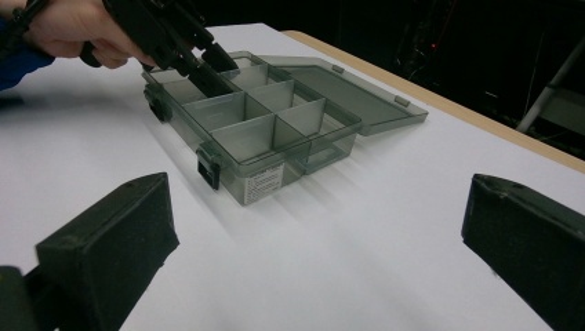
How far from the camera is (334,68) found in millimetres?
459

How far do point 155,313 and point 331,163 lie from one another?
182 mm

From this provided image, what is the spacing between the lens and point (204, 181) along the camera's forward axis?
0.25 metres

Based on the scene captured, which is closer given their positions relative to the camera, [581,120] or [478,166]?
[478,166]

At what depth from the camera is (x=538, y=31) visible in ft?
4.60

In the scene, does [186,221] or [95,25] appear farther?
[95,25]

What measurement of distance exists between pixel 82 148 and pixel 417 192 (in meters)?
0.30

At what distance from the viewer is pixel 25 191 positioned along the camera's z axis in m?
0.22

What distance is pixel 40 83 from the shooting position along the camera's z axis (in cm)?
34.2

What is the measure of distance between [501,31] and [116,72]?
1821 millimetres

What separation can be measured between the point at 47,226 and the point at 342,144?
0.23m

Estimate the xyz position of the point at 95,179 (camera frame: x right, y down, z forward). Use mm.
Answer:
(-155, 12, 235)

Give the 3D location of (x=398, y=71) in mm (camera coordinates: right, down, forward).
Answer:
(620, -549, 1751)

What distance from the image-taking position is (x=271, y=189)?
238 millimetres

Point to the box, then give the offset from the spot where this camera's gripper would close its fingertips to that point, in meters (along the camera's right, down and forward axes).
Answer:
(262,182), offset (-0.031, 0.007, 0.113)

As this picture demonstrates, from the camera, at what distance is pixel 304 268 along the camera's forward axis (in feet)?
0.64

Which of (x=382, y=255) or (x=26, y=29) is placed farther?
(x=26, y=29)

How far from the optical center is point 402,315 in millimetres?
178
